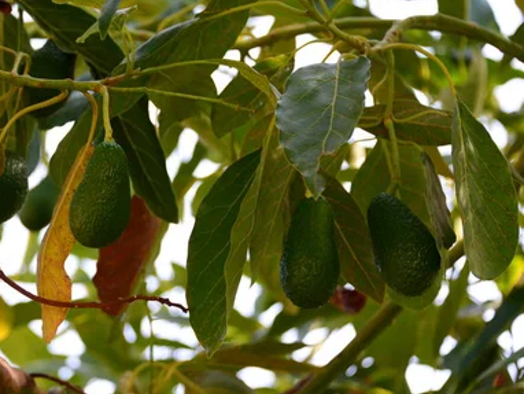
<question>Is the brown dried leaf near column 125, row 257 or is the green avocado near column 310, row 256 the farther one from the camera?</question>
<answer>brown dried leaf</answer>
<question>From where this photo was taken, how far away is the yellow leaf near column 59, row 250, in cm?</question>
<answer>152.2</answer>
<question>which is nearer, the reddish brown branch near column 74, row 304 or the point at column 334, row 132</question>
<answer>point at column 334, row 132</answer>
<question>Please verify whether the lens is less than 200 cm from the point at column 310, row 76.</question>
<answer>Yes.</answer>
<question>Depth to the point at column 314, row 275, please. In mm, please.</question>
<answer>1445</answer>
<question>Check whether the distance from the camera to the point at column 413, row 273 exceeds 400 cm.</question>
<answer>No.</answer>
